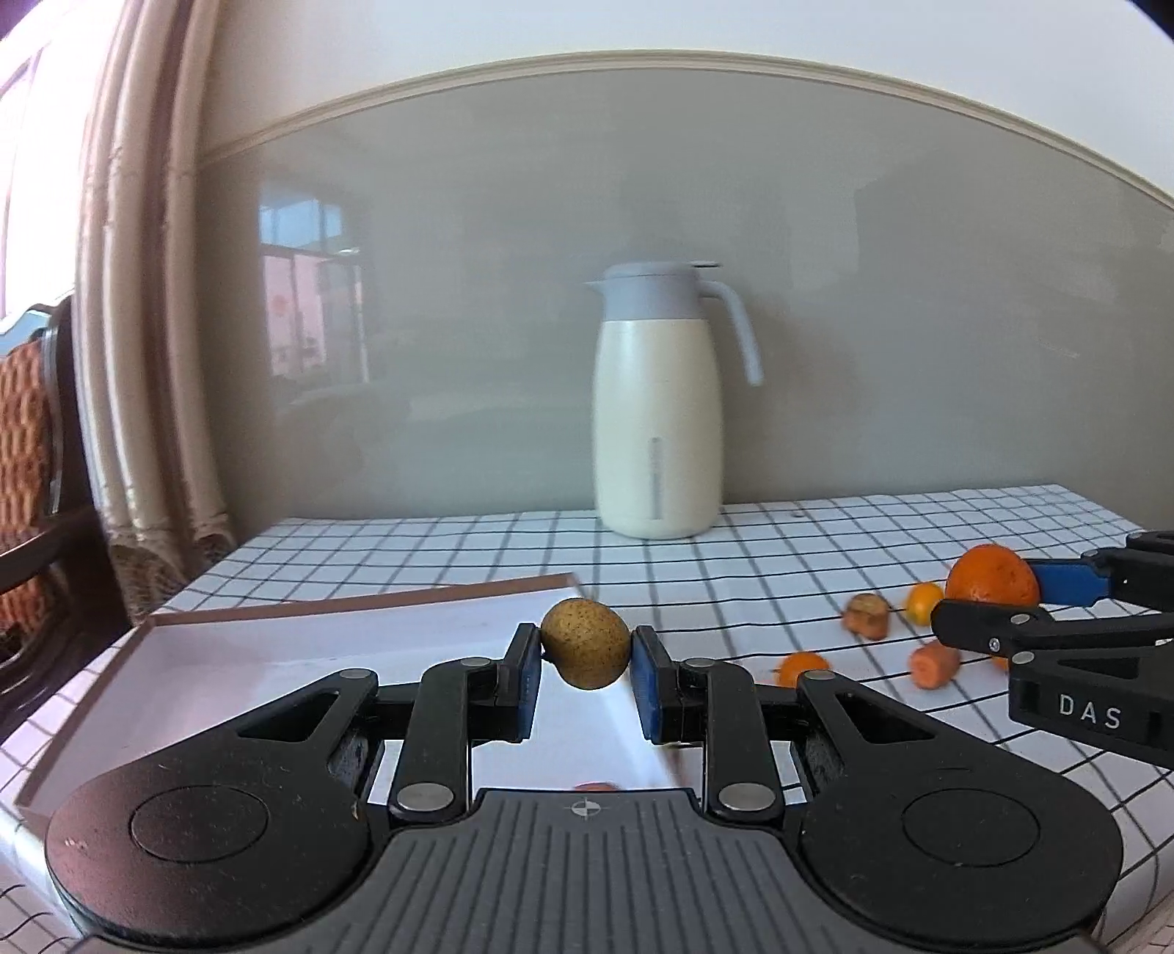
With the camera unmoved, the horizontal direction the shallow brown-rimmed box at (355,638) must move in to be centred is right.
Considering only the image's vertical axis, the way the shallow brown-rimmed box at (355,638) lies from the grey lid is down.
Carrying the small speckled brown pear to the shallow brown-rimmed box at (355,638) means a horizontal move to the left in the frame.
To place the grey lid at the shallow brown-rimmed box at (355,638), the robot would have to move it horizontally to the left in the image.
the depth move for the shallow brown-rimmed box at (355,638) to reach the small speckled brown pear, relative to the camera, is closer
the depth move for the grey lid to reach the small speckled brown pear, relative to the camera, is closer
